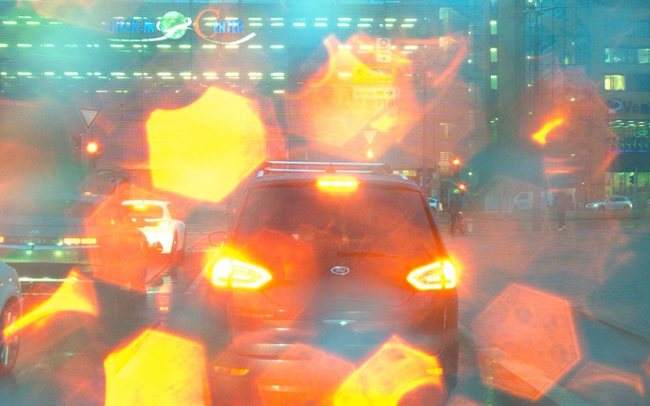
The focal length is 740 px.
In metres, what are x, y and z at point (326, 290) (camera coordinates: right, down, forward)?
(0.01, 0.53, 4.72)

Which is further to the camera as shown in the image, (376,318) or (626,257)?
(626,257)

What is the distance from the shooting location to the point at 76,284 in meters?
9.74

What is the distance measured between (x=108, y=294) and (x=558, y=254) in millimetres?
11708

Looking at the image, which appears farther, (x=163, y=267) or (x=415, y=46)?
(x=415, y=46)

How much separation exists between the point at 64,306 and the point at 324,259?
6.11 meters

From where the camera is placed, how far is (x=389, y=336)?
464 cm

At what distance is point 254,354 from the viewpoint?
461 cm

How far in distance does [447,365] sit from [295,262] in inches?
45.7

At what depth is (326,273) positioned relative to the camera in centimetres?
468

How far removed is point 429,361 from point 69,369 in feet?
21.2

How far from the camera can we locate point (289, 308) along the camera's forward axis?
15.4 ft

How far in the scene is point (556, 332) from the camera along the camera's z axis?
876 centimetres

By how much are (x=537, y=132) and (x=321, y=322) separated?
42636 mm

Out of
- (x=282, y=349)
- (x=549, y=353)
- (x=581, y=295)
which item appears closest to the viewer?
(x=282, y=349)

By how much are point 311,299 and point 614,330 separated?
18.2 feet

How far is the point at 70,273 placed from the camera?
383 inches

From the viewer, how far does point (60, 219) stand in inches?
388

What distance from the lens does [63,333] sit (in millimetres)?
9549

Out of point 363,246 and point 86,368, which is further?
point 86,368

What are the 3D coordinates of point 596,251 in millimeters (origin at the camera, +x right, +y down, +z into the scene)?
(6476, 1118, 17631)

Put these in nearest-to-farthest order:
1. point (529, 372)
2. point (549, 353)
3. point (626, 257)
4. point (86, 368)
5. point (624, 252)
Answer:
point (529, 372) < point (549, 353) < point (86, 368) < point (626, 257) < point (624, 252)

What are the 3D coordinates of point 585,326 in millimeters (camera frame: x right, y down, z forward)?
(3187, 1438, 9072)
